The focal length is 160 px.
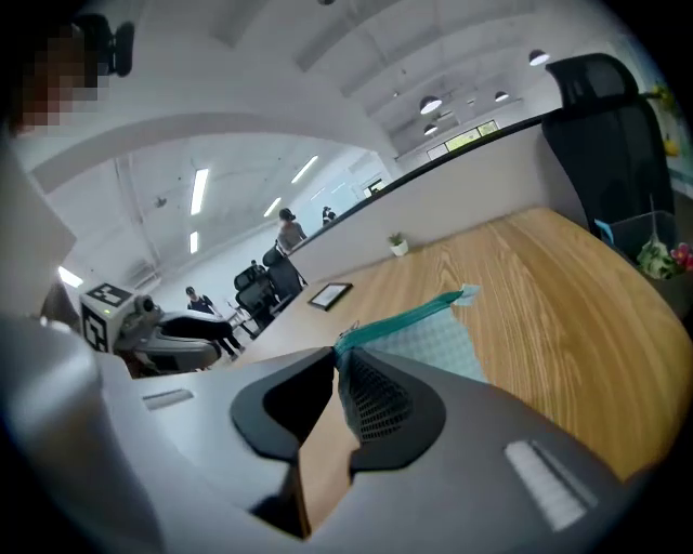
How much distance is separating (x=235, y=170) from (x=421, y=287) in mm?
4777

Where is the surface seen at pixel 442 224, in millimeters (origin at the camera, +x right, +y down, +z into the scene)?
(352, -169, 537)

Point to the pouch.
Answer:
(432, 334)

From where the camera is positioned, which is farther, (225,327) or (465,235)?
(465,235)

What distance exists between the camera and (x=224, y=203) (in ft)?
13.352

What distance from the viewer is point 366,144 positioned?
129.54 inches

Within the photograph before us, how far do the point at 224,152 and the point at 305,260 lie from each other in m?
3.592

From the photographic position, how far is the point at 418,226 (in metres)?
0.584

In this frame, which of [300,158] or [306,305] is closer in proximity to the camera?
[306,305]

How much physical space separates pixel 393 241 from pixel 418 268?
7.86 inches

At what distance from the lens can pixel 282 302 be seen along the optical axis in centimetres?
123.2

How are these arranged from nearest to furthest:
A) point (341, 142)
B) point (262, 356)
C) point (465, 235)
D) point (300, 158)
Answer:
point (465, 235) < point (262, 356) < point (341, 142) < point (300, 158)

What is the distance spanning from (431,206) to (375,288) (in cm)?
35.9

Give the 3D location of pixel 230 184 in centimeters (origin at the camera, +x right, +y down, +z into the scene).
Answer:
(-310.8, -229.7, 350.1)

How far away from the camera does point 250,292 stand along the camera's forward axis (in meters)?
1.607

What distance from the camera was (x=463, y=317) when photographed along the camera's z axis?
244 mm

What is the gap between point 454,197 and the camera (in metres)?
0.472

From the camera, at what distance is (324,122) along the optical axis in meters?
1.851
